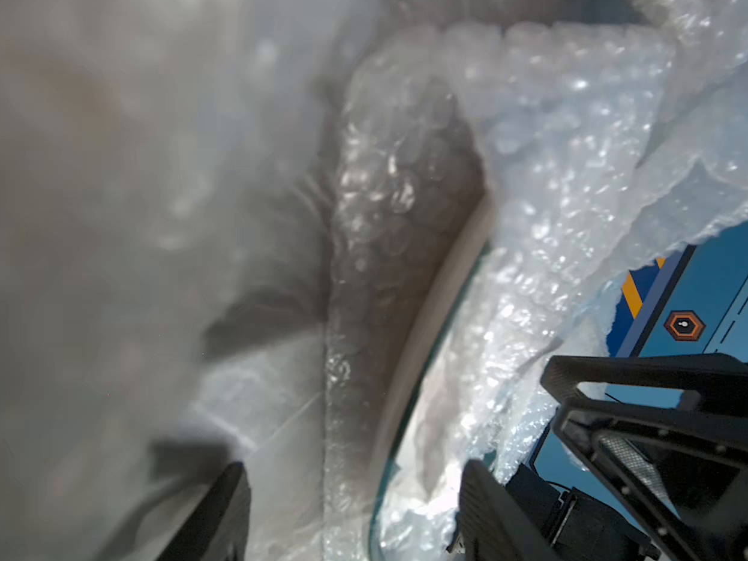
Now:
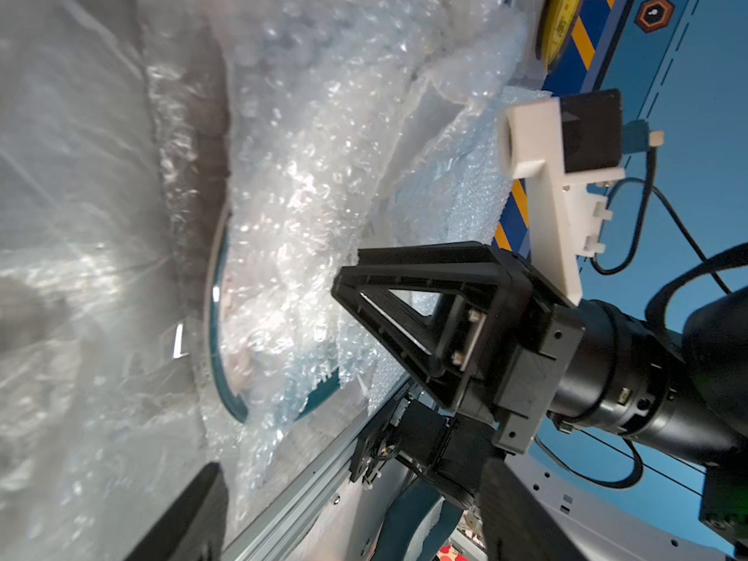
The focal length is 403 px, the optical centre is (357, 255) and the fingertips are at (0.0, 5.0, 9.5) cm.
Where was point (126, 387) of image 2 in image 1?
[259, 539]
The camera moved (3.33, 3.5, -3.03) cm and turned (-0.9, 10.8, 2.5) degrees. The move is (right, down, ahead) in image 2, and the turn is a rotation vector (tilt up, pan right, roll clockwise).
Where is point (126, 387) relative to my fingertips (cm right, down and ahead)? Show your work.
Match in image 1: (259, 539)
Lens distortion: small
With the camera's turn undone = (259, 539) rotated by (0.9, -10.8, -2.5) degrees = (189, 553)
Parallax in y = 553 − 387 = 166 px
Pixels from centre = 553 − 255 = 298 px
Depth = (focal length × move down − pixels from centre × move ahead) / parallax = (403 × 3.5 − 298 × (-3.03)) / 166 = (1410.5 − (-902.94)) / 166 = 2313.44 / 166 = 13.9 cm
Right of the camera ≈ -7.9 cm
Down from the camera ≈ 4.3 cm
From the fingertips = (right, down, depth) − fingertips = (-7.9, 4.3, 13.9) − (0.0, 5.0, 9.5) = (-7.9, -0.7, 4.4) cm
Would the fingertips close on that exact spot? no
